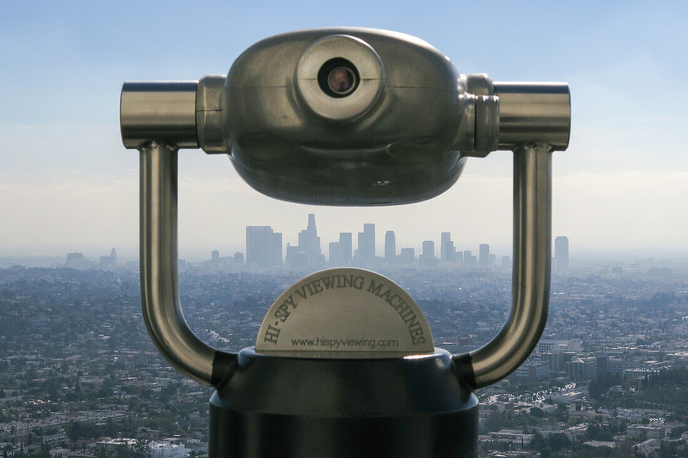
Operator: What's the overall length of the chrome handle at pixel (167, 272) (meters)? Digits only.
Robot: 0.28
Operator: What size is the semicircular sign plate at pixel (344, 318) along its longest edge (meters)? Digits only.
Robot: 0.19
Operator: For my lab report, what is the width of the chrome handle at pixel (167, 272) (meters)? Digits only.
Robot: 0.04
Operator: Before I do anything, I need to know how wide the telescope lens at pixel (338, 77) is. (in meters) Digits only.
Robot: 0.04
